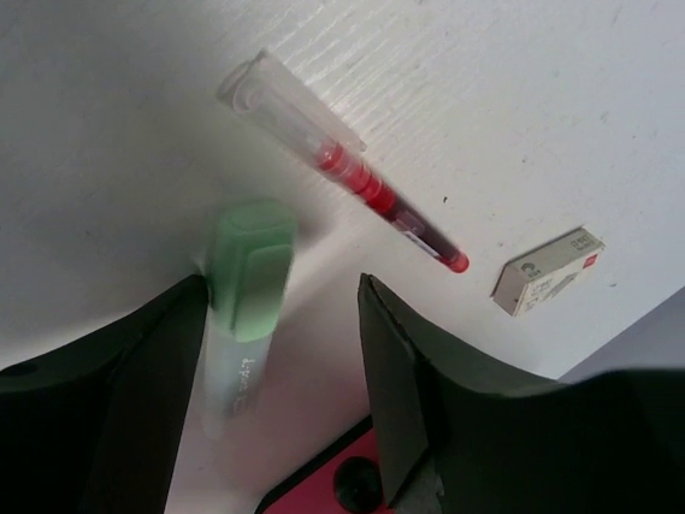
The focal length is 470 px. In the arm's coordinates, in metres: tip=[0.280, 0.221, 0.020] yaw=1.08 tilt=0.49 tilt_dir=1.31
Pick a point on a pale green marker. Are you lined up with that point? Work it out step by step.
Pale green marker: at (246, 297)
Going straight down, the gripper lands at: (280, 284)
Error right in the image ≈ -0.014 m
Error up in the image ≈ 0.009 m (measured parallel to the ground, though from here the point appears below the landing spot)
Image right, in the arm's axes = (cos(yaw), sin(yaw)) = (cos(1.08), sin(1.08)) = (0.471, 0.882)
Image up, in the arm's axes = (-sin(yaw), cos(yaw)) = (-0.882, 0.471)
Move = error right * image right + error up * image up = -0.014 * (0.471, 0.882) + 0.009 * (-0.882, 0.471) = (-0.015, -0.008) m
Goal = tip + move = (0.280, 0.221) + (-0.015, -0.008) = (0.265, 0.213) m
Length of the move = sqrt((-0.015)^2 + (-0.008)^2) = 0.017 m
Lined up (within 0.02 m)? 0.017 < 0.02, so yes
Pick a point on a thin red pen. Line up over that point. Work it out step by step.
Thin red pen: at (360, 183)
Going straight down, the gripper lands at: (280, 284)
Error right in the image ≈ 0.027 m
Error up in the image ≈ 0.029 m
Image right, in the arm's axes = (cos(yaw), sin(yaw)) = (cos(1.08), sin(1.08)) = (0.471, 0.882)
Image up, in the arm's axes = (-sin(yaw), cos(yaw)) = (-0.882, 0.471)
Move = error right * image right + error up * image up = 0.027 * (0.471, 0.882) + 0.029 * (-0.882, 0.471) = (-0.013, 0.037) m
Goal = tip + move = (0.280, 0.221) + (-0.013, 0.037) = (0.267, 0.258) m
Length of the move = sqrt((-0.013)^2 + 0.037^2) = 0.039 m
Lined up before moving (within 0.02 m)? 0.039 >= 0.02, so no
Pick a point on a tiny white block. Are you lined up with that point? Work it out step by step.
Tiny white block: at (549, 271)
Going straight down, the gripper lands at: (280, 284)
Error right in the image ≈ 0.149 m
Error up in the image ≈ -0.066 m (measured parallel to the ground, though from here the point appears above the landing spot)
Image right, in the arm's axes = (cos(yaw), sin(yaw)) = (cos(1.08), sin(1.08)) = (0.471, 0.882)
Image up, in the arm's axes = (-sin(yaw), cos(yaw)) = (-0.882, 0.471)
Move = error right * image right + error up * image up = 0.149 * (0.471, 0.882) + (-0.066) * (-0.882, 0.471) = (0.128, 0.100) m
Goal = tip + move = (0.280, 0.221) + (0.128, 0.100) = (0.408, 0.321) m
Length of the move = sqrt(0.128^2 + 0.100^2) = 0.162 m
Lined up (within 0.02 m)? 0.162 >= 0.02, so no
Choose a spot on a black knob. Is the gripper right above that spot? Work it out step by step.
Black knob: at (348, 484)
Going straight down, the gripper lands at: (280, 284)
Error right in the image ≈ 0.028 m
Error up in the image ≈ -0.172 m
Image right, in the arm's axes = (cos(yaw), sin(yaw)) = (cos(1.08), sin(1.08)) = (0.471, 0.882)
Image up, in the arm's axes = (-sin(yaw), cos(yaw)) = (-0.882, 0.471)
Move = error right * image right + error up * image up = 0.028 * (0.471, 0.882) + (-0.172) * (-0.882, 0.471) = (0.165, -0.056) m
Goal = tip + move = (0.280, 0.221) + (0.165, -0.056) = (0.445, 0.165) m
Length of the move = sqrt(0.165^2 + (-0.056)^2) = 0.174 m
Lined up (within 0.02 m)? 0.174 >= 0.02, so no
